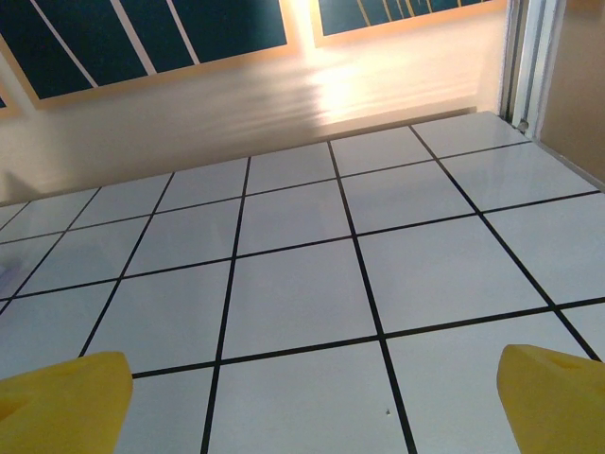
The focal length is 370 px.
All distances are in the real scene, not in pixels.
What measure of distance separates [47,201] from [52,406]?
499 millimetres

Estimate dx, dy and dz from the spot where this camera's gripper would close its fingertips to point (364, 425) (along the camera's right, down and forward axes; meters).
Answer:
(0.028, 0.060, 0.088)

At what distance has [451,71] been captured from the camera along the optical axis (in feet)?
1.494

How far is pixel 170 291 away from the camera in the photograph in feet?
0.946

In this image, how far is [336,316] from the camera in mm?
238

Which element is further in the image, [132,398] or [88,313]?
[88,313]

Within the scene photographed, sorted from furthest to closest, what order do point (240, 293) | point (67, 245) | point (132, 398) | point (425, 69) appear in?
point (425, 69) → point (67, 245) → point (240, 293) → point (132, 398)

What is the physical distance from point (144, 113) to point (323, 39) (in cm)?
23.6

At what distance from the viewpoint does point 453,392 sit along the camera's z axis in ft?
0.609

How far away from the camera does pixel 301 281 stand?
27.0 cm

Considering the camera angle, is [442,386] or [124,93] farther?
[124,93]

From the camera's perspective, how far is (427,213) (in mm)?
308

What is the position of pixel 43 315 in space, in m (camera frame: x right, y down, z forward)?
(-0.206, 0.067, 0.294)

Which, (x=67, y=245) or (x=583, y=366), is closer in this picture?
(x=583, y=366)

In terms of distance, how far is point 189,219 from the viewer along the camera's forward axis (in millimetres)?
372

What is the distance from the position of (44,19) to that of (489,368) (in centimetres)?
52.7

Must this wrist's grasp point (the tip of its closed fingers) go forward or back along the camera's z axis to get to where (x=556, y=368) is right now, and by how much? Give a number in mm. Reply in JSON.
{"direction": "back", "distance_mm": 19}

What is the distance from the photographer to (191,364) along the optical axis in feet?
0.752

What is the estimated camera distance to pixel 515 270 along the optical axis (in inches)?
9.48

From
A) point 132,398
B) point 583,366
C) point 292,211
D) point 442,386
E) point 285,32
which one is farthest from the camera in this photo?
point 285,32

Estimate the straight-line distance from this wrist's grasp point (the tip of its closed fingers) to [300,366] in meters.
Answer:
0.128

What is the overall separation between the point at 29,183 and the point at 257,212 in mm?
361

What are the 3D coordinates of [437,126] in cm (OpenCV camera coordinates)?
(15.9, -12.4, 43.9)

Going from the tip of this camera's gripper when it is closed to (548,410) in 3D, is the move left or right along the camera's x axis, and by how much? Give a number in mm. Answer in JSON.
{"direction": "right", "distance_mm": 47}

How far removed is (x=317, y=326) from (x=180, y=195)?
25.5cm

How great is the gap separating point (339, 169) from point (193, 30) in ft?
0.753

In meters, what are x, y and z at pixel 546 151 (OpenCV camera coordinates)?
(0.238, -0.077, 0.360)
